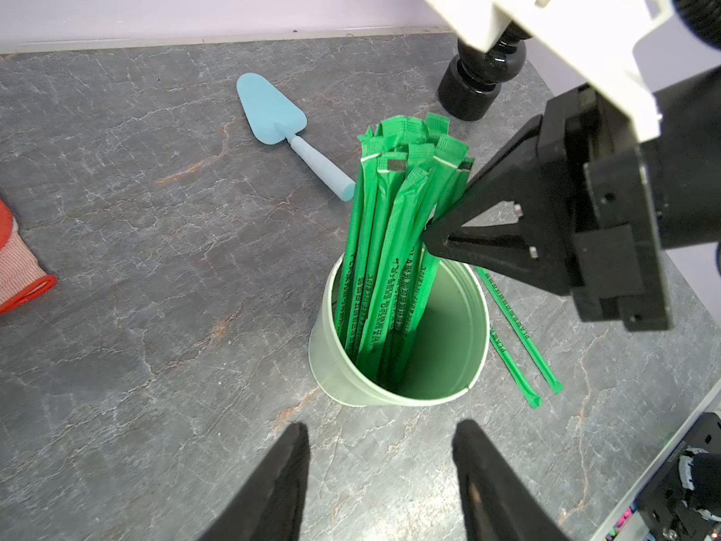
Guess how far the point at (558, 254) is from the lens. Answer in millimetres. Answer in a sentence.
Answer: From the lens, the point at (558, 254) is about 116 mm away.
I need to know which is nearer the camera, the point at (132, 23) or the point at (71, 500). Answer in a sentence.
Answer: Of the point at (132, 23) and the point at (71, 500), nearest the camera position is the point at (71, 500).
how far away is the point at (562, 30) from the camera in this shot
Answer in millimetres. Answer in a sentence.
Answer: The camera's distance to the point at (562, 30) comes out to 81 mm.
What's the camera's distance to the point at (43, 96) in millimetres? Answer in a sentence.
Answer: From where the picture was taken, the point at (43, 96) is about 346 mm away.
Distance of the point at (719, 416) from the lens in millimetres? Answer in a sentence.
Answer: The range from the camera to the point at (719, 416) is 395 mm.
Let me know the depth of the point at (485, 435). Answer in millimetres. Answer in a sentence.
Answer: Measured from the camera, the point at (485, 435) is 85 mm away.
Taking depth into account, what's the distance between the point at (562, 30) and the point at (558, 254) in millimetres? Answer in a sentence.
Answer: A string stretched from the point at (562, 30) to the point at (558, 254) would measure 70 mm.
